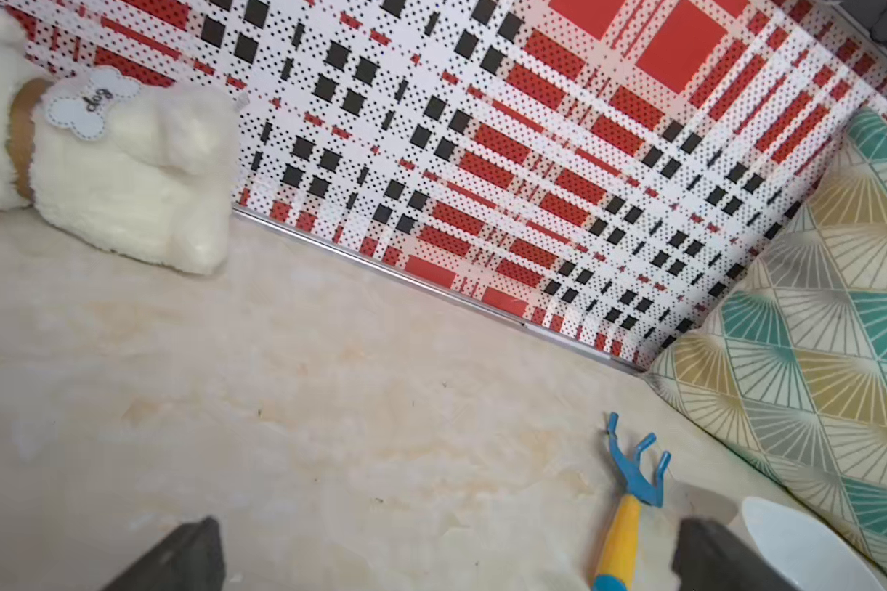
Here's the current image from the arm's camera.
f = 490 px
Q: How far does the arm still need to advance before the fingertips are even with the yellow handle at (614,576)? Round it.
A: Around 0.16 m.
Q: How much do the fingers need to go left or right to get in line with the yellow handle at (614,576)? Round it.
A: Right by 0.12 m.
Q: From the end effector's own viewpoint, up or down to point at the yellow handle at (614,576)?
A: Down.
